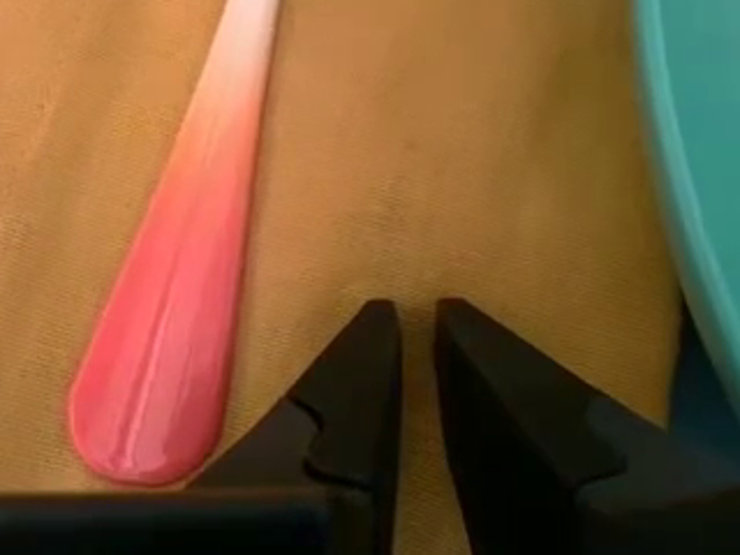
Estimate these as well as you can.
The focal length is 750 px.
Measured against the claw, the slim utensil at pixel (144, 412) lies left.
